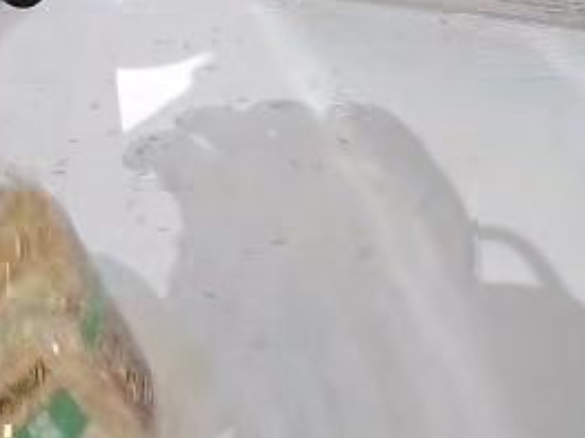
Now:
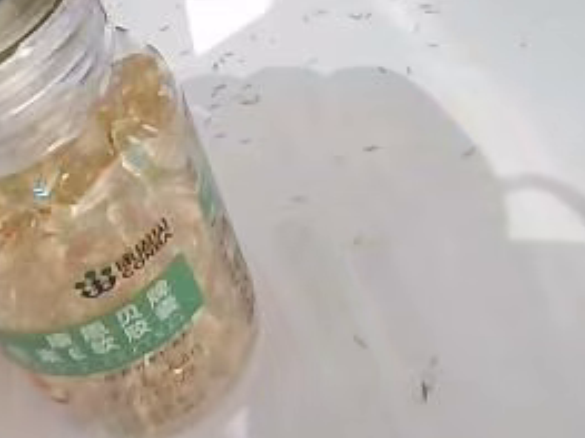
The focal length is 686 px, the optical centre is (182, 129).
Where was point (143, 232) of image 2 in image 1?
[28, 364]
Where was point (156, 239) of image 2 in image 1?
[43, 369]
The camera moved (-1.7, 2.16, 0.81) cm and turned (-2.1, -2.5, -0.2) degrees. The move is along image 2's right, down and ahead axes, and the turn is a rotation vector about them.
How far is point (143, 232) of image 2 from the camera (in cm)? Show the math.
Same point in image 1: (28, 364)
Lens distortion: small
With the camera's turn undone = (28, 364) rotated by (2.1, 2.5, 0.2) degrees = (60, 334)
Disparity in y = 334 − 232 = 102 px
Pixels from centre = 334 − 129 = 205 px
Depth = (focal length × move down − pixels from centre × move ahead) / disparity = (686 × 2.16 − 205 × 0.81) / 102 = (1481.76 − 166.05) / 102 = 1315.71 / 102 = 12.9 cm
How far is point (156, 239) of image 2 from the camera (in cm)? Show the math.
Same point in image 1: (43, 369)
Lens distortion: small
With the camera's turn undone = (43, 369) rotated by (2.1, 2.5, 0.2) degrees = (75, 339)
Disparity in y = 339 − 239 = 100 px
Pixels from centre = 339 − 129 = 210 px
Depth = (focal length × move down − pixels from centre × move ahead) / disparity = (686 × 2.16 − 210 × 0.81) / 100 = (1481.76 − 170.1) / 100 = 1311.66 / 100 = 13.1 cm
